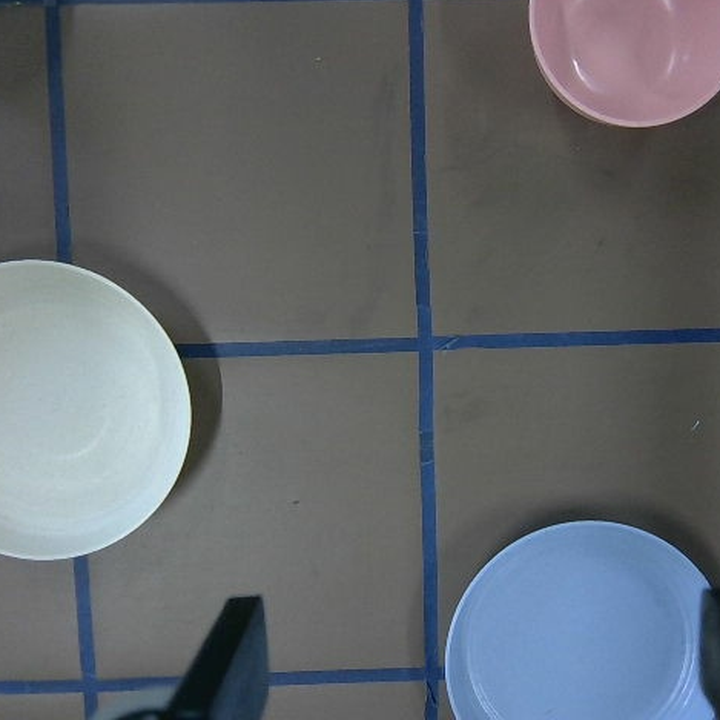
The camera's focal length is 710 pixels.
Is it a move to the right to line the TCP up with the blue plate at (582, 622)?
Yes.
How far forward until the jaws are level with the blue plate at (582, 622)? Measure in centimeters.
I'd say 34.2 centimeters.
